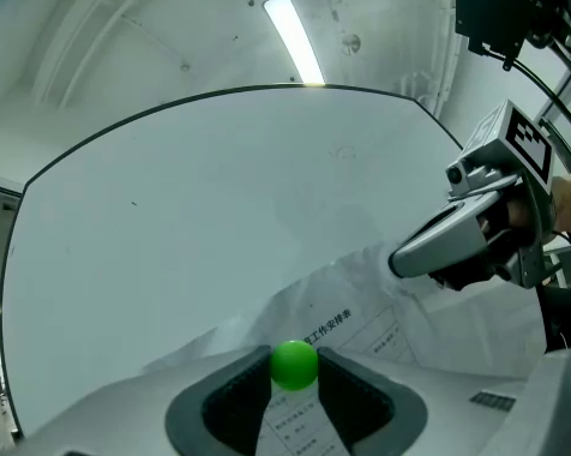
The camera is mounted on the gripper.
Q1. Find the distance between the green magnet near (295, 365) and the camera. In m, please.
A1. I'd say 0.098 m.

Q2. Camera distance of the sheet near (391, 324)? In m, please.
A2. Somewhere near 0.164 m.

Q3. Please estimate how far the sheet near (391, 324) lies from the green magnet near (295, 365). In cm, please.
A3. Approximately 13.2 cm.

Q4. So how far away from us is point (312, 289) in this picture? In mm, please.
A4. Maybe 179 mm.

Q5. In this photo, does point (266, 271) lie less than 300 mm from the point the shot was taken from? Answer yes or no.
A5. yes

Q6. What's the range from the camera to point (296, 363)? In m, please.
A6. I'd say 0.098 m.

